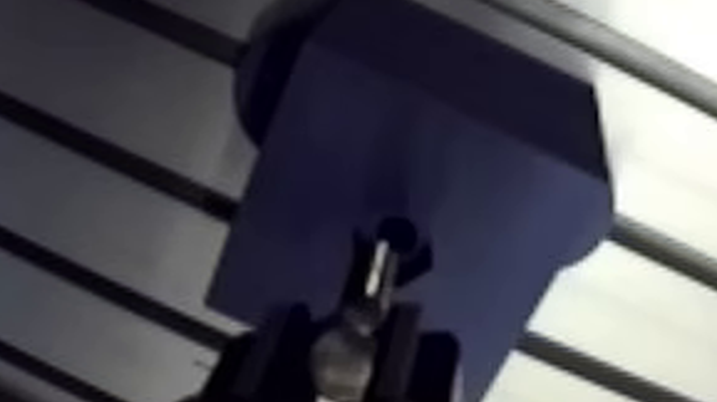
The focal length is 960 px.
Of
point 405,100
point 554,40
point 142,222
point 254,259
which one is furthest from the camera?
point 142,222

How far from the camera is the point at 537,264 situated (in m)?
0.215

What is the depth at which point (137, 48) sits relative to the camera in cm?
28.9

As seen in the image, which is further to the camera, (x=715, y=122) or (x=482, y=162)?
(x=715, y=122)

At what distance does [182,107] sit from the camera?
0.967 feet

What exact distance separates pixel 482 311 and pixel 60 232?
16.8cm

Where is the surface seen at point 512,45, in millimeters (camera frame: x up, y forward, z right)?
(44, 265, 43)

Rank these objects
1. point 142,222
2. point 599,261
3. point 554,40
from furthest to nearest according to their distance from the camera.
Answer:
point 142,222 > point 599,261 > point 554,40

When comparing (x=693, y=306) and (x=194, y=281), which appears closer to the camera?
(x=693, y=306)

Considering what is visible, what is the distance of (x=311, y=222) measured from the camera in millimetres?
222

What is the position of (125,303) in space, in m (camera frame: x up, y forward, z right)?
(-0.036, 0.332, -0.084)

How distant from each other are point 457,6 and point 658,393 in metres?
0.151

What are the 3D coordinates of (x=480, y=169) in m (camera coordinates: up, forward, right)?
(0.007, 0.209, 0.027)

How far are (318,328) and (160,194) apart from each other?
143 mm

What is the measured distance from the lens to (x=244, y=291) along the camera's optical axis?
0.763 feet

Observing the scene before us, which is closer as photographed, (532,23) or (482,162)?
(482,162)

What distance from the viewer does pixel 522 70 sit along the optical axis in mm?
249

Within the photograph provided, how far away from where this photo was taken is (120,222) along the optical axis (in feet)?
1.036

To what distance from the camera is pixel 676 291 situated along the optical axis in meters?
0.289

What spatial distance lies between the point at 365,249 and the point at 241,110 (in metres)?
0.090

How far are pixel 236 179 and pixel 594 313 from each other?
12.2 cm

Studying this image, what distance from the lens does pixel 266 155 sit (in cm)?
21.7

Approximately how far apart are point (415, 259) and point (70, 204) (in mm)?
149
